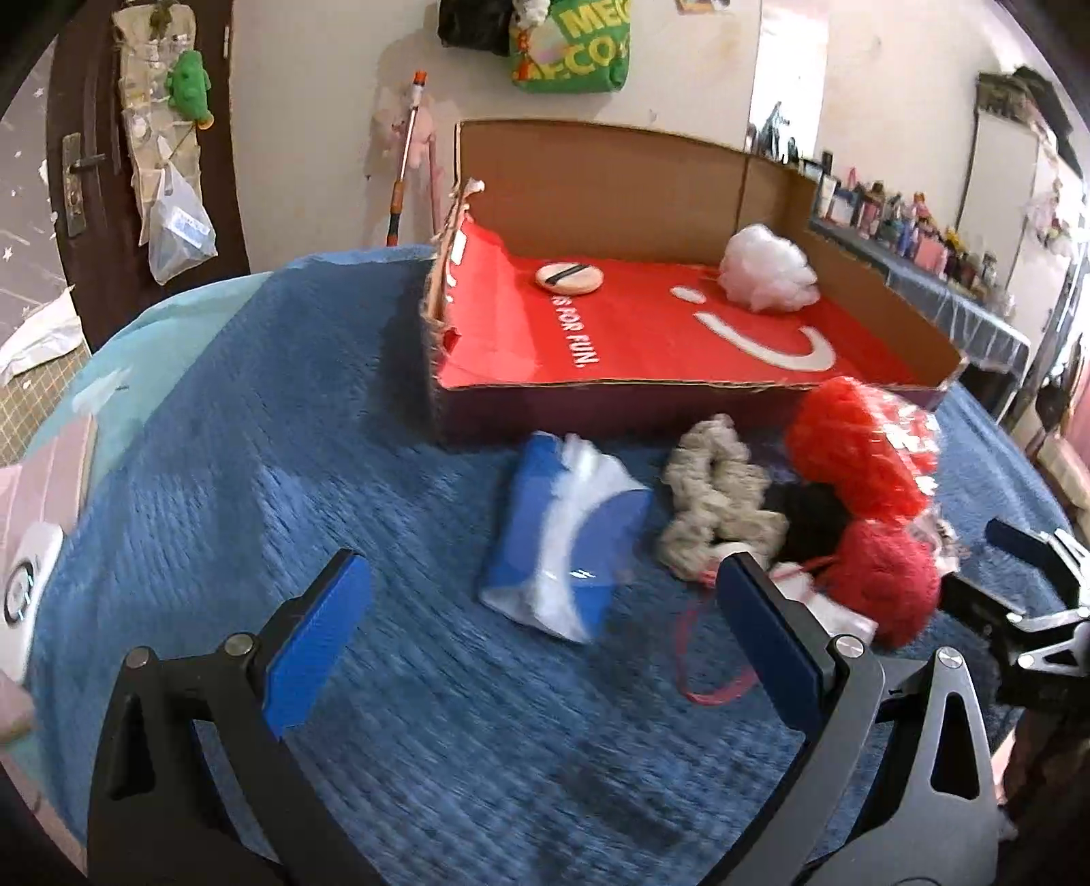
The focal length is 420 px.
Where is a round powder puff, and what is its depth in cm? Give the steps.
Pixel: (565, 277)
Edges: (534, 278), (603, 281)
Span in the image = √((603 − 534)² + (281 − 278)²) = 69 px
True span ≈ 5.4 cm
Distance from the camera = focal length × true span / span in the image = 420 × 5.4 / 69 = 32.9 cm
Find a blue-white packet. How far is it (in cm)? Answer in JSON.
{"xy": [565, 538], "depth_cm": 14.0}
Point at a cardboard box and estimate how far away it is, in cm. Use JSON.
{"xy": [680, 409], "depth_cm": 17.6}
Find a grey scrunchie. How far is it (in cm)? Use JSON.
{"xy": [715, 497], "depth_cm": 14.7}
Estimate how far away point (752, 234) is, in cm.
31.8
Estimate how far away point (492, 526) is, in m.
0.154
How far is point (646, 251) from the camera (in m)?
0.381
